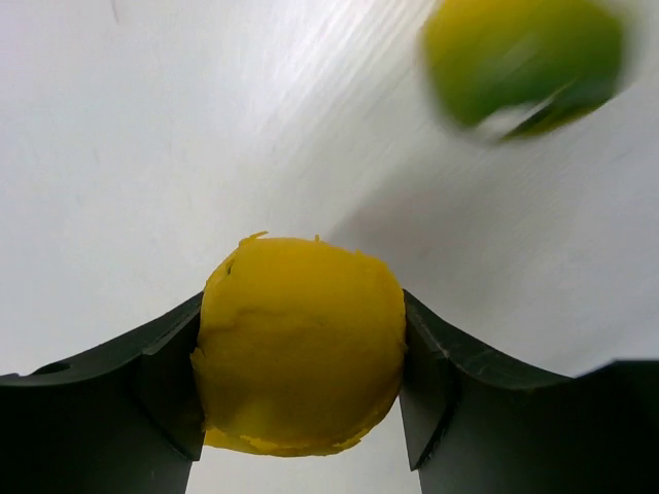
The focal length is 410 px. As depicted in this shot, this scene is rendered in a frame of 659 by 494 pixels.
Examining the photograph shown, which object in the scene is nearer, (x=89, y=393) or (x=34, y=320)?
(x=89, y=393)

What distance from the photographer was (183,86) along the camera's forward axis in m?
0.234

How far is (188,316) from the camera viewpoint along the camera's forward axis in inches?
4.42

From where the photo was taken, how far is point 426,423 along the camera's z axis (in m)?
0.099

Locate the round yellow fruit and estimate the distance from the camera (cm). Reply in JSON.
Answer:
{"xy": [299, 361], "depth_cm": 10.1}

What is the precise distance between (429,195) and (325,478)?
0.802 ft

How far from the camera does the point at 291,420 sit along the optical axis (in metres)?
0.100

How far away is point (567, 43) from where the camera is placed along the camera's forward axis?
0.146 meters

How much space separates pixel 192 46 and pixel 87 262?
0.172 m

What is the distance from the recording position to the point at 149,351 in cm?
8.7

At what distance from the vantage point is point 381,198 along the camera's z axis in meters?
0.235

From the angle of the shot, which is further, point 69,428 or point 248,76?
point 248,76

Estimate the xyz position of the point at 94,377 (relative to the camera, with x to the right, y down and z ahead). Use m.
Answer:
(-0.038, 0.021, 0.068)

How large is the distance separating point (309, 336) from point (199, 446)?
0.053 meters

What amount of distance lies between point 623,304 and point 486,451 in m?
0.221

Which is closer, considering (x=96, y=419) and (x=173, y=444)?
(x=96, y=419)

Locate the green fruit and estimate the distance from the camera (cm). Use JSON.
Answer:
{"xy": [525, 62], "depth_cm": 14.9}

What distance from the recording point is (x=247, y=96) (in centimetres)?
22.9

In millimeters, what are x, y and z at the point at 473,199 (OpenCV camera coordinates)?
(84, -29, 225)
